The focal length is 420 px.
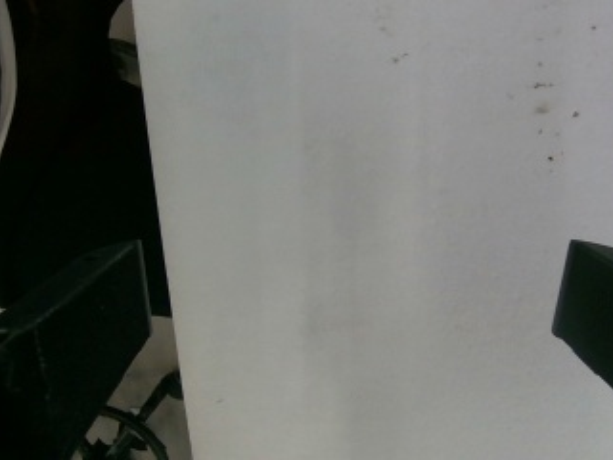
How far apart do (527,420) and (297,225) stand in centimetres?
14.9

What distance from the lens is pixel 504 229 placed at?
0.192 meters

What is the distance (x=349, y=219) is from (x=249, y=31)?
0.099 m

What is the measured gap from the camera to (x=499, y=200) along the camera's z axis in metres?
0.191

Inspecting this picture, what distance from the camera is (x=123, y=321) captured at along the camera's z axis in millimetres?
83

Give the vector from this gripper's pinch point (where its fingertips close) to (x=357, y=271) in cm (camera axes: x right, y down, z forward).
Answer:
(1.5, 1.2, 9.0)

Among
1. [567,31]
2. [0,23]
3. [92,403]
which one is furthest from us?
[0,23]

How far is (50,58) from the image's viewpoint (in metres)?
0.325

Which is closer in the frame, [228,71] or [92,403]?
[92,403]

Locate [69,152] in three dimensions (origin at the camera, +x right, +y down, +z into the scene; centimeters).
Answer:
(-18.9, -6.2, 33.3)

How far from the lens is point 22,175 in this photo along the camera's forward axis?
0.318 meters

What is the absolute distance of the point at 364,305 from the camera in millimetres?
204

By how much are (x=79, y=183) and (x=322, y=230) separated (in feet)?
0.761

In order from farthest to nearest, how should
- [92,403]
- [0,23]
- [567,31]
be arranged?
[0,23] → [567,31] → [92,403]

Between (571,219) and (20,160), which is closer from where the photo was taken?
(571,219)

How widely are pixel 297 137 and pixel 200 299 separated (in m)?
0.095

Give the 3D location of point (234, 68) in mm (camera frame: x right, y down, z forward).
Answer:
(-34, -76, 195)

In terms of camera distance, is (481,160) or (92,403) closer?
(92,403)

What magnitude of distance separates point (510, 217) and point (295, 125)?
0.109 meters

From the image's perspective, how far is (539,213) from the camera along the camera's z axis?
0.623 ft

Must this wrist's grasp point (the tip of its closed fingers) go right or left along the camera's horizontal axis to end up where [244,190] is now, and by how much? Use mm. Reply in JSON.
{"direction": "left", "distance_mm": 40}

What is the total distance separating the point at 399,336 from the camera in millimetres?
204

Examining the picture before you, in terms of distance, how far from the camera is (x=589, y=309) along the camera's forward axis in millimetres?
86

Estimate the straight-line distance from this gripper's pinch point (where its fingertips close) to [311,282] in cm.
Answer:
9.5

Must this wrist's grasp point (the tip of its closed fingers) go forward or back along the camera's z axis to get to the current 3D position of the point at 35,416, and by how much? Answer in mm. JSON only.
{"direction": "back", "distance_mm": 53}

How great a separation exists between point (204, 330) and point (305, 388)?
0.060 metres

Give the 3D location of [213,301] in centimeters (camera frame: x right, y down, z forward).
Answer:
(-4.7, 3.6, 21.1)
